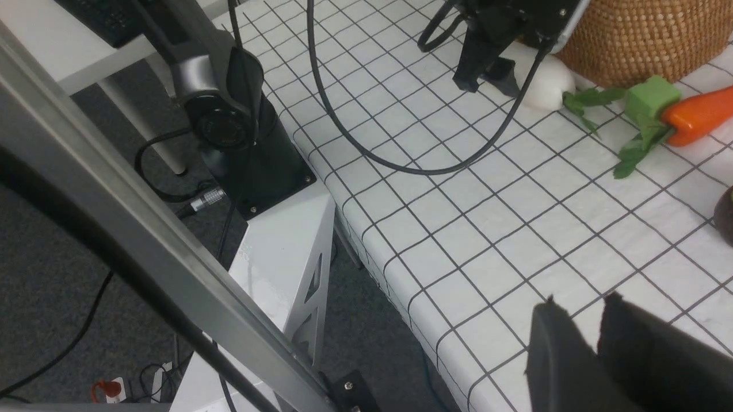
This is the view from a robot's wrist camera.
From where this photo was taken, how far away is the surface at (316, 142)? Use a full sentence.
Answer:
Looking through the camera, the surface at (316, 142) is about 64.7 centimetres away.
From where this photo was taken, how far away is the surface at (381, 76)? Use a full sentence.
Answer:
Looking through the camera, the surface at (381, 76) is about 69.3 centimetres away.
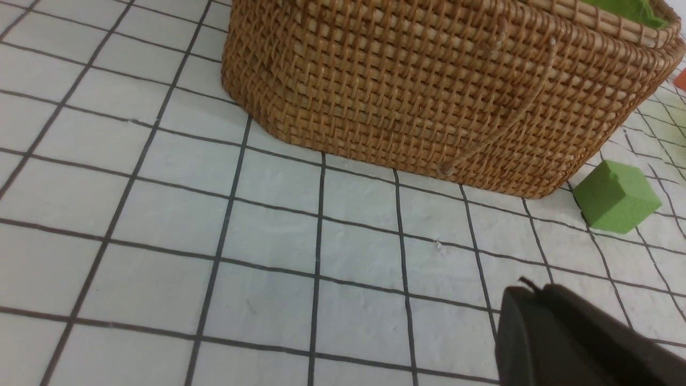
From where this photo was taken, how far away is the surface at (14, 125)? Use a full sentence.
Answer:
Looking through the camera, the surface at (14, 125) is about 24.4 centimetres away.
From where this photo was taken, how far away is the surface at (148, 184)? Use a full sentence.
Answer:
Looking through the camera, the surface at (148, 184) is about 24.7 centimetres away.
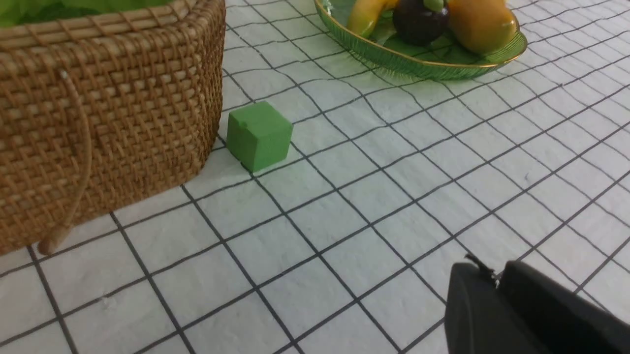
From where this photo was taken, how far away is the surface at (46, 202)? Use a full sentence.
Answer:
Looking through the camera, the surface at (46, 202) is about 24.6 centimetres away.
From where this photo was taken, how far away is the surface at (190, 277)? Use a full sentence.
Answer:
Looking through the camera, the surface at (190, 277) is about 27.3 centimetres away.
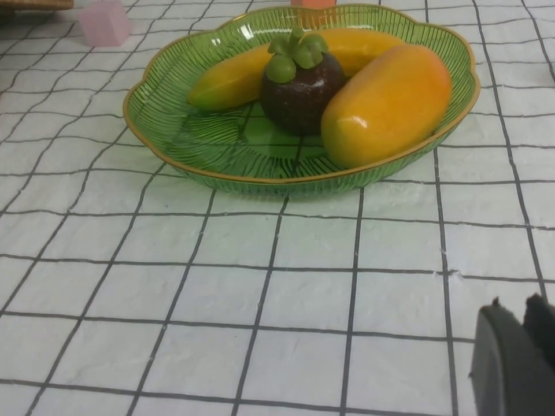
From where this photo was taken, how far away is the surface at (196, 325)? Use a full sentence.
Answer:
Looking through the camera, the surface at (196, 325) is about 27.4 centimetres away.
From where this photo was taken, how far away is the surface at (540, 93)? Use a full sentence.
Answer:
Looking through the camera, the surface at (540, 93) is about 39.5 centimetres away.
